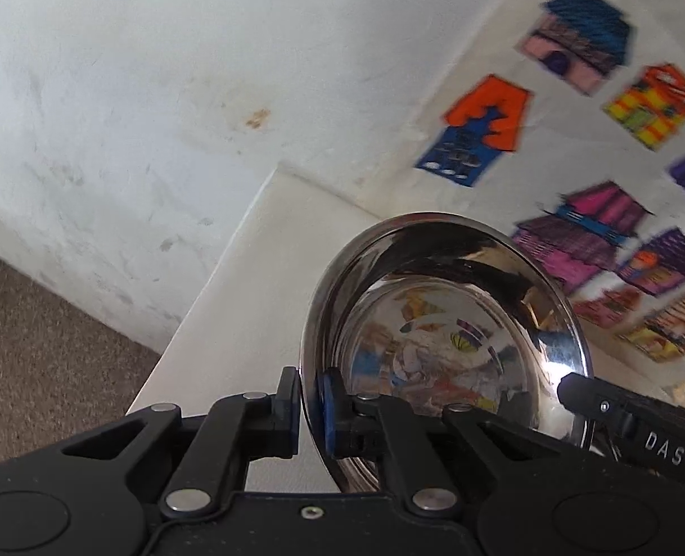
Input: How far off is the shiny steel bowl at (449,329) from whoever took this picture? (in centimetres) Roughly is fine. Answer in a sentence.
Output: I'd estimate 21cm.
Input: Can you tell how much farther the camera is from pixel (13,180) than from pixel (269,272)? (in centimetres) Roughly is fine. Tell me briefly.
Output: Roughly 20cm.
Input: which one closer to camera, pixel (379,248) or pixel (621,242)? Tell me briefly.
Output: Looks like pixel (379,248).
Input: Pixel (269,272) to pixel (234,383), how far? (in centimetres) Roughly is fine. Answer in a sentence.
Output: I get 7cm.
Input: How far from the camera would you say pixel (234,383) is? (in centimetres) Roughly is fine. Tell me briefly.
Output: 21cm from the camera.
Input: Depth to pixel (639,372), please. (in centimetres) Roughly is fine. Answer in a sentence.
Output: It's 31cm away.
Input: From the camera, how far is pixel (58,248)? (in centimetres) Roughly is fine. Tell me briefly.
Output: Somewhere near 56cm.
